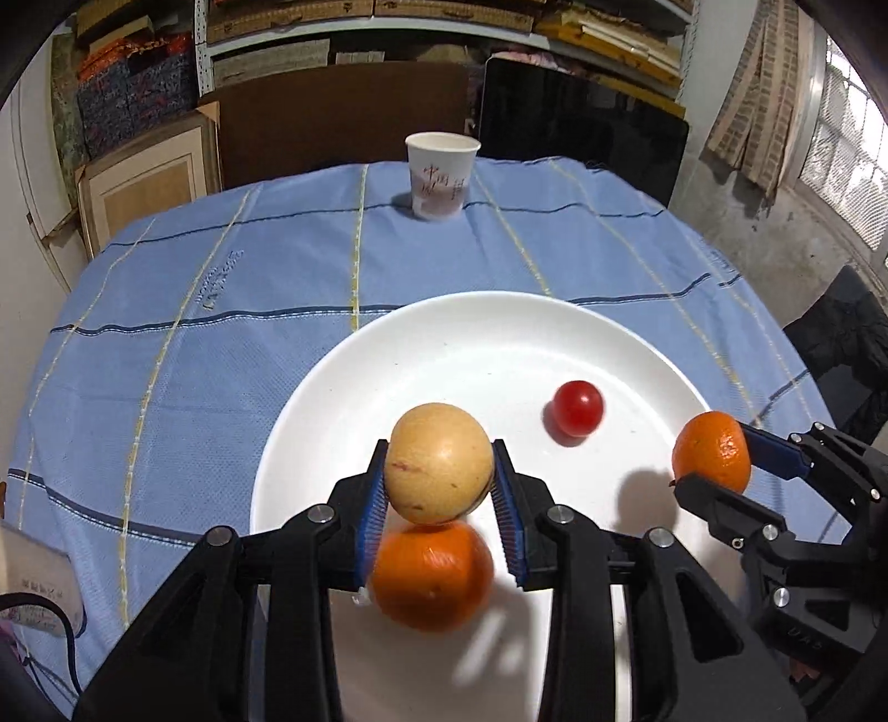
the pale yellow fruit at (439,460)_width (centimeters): 3.3
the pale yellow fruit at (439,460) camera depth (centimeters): 9.4
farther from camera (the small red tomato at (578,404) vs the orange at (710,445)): small red tomato
